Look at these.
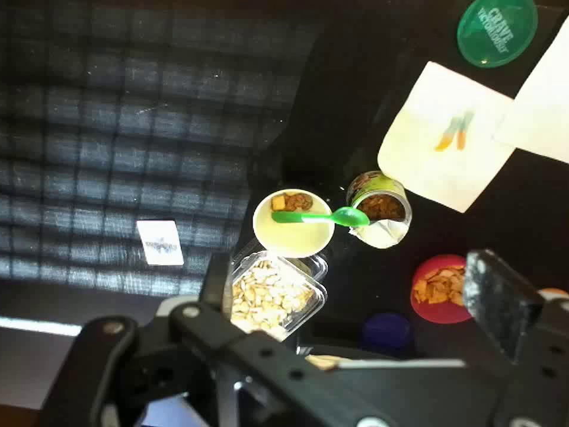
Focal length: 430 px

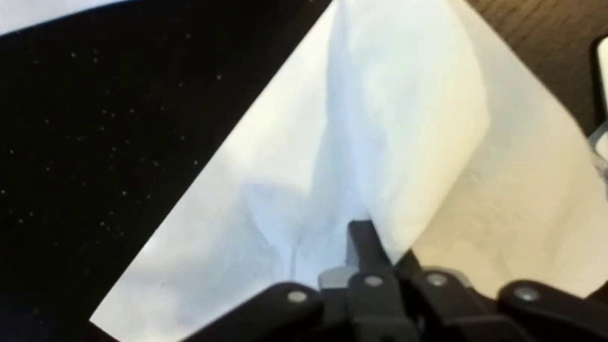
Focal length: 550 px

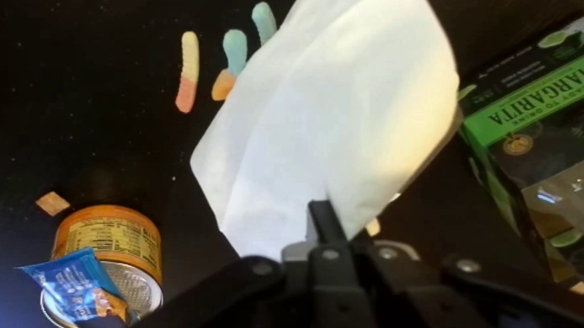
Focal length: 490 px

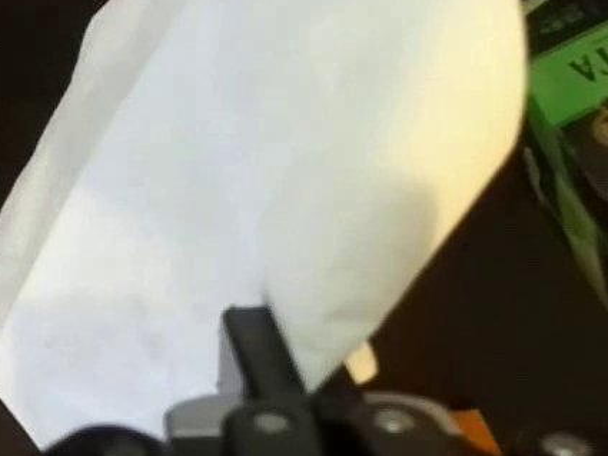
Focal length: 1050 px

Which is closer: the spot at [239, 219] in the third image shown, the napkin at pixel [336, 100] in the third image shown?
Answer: The napkin at pixel [336, 100] in the third image shown
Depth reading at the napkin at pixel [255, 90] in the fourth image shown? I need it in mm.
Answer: ~167 mm
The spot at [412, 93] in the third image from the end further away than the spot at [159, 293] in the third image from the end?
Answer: No
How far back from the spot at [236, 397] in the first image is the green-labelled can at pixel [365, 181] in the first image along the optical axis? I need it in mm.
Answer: ~536 mm
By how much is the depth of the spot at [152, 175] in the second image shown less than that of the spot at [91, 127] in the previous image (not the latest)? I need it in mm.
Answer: 143 mm
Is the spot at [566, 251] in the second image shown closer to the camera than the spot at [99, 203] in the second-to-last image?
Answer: Yes
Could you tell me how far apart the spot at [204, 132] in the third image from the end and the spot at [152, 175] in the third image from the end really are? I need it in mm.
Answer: ~24 mm
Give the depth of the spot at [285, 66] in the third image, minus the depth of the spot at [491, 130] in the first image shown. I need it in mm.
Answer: -416 mm
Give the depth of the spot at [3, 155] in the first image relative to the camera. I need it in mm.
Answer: ~668 mm
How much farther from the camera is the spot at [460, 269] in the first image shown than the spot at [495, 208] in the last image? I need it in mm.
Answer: 210 mm
